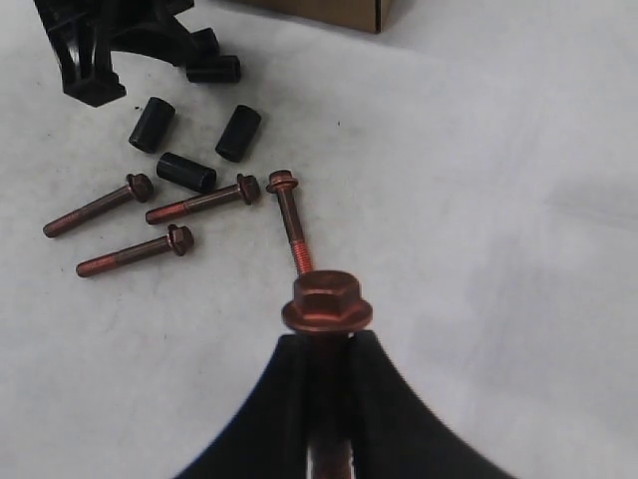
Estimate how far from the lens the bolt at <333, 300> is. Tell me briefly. About 102 mm.
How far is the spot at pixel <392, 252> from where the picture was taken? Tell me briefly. The spot at pixel <392, 252> sits about 294 mm away.
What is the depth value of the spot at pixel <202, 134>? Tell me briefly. Looks like 332 mm.
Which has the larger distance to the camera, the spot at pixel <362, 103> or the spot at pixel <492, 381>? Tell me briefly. The spot at pixel <362, 103> is the more distant one.
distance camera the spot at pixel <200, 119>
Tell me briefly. Roughly 336 mm from the viewpoint.
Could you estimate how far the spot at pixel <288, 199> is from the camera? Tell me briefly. About 301 mm from the camera.
